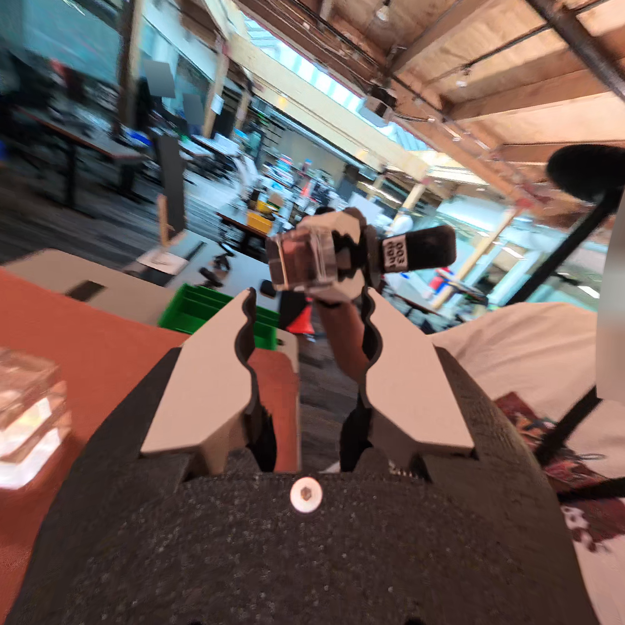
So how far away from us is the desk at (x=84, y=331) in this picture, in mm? 235 millimetres
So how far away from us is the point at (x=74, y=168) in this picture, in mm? 2661 millimetres
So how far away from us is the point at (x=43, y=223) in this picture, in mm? 2431 millimetres
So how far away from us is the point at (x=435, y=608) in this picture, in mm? 38 millimetres
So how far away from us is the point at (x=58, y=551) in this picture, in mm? 46 millimetres
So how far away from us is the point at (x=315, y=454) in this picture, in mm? 1812 millimetres
